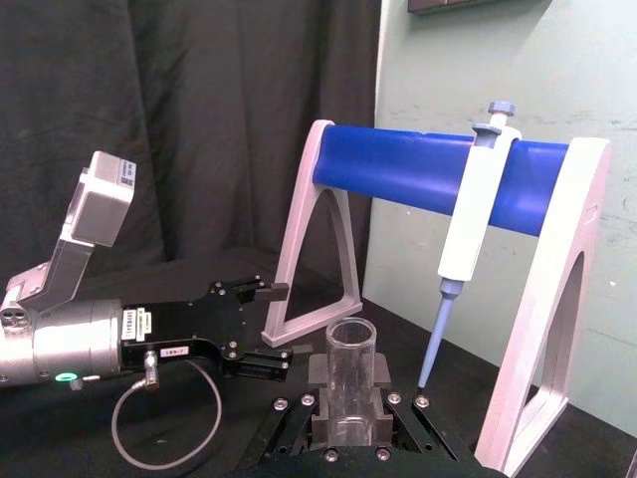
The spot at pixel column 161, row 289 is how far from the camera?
0.659 m.

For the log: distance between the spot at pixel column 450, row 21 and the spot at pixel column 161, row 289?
0.728 m.

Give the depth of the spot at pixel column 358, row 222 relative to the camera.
1.005 m.

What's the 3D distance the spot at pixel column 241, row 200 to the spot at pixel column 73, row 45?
0.385 m.

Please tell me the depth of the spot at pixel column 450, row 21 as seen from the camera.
0.748 m.

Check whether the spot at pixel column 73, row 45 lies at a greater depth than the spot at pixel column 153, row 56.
No.

